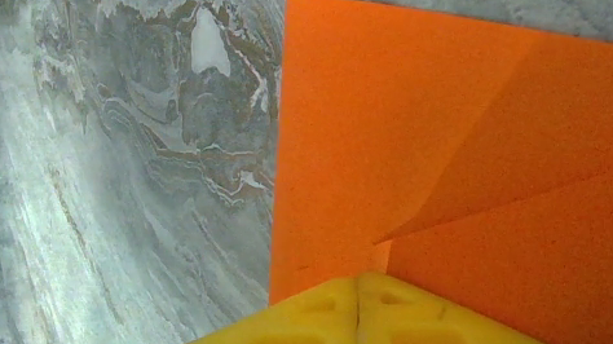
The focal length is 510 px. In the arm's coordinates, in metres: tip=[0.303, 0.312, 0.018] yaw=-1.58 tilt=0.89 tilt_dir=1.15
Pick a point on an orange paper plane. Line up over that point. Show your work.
Orange paper plane: at (563, 184)
Spot straight below the gripper: (374, 294)
Gap right in the image ≈ 0.038 m
Gap up in the image ≈ 0.028 m
Image right, in the arm's axes = (cos(yaw), sin(yaw)) = (cos(-1.58), sin(-1.58)) = (-0.009, -1.000)
Image up, in the arm's axes = (-sin(yaw), cos(yaw)) = (1.000, -0.009)
Move = gap right × image right + gap up × image up = 0.038 × (-0.009, -1.000) + 0.028 × (1.000, -0.009) = (0.028, -0.038) m
New position = tip + move = (0.303, 0.312) + (0.028, -0.038) = (0.331, 0.274) m
Length of the move = √(0.028² + (-0.038)²) = 0.047 m
Lined up before the move (within 0.02 m)? 0.047 ≥ 0.02, so no
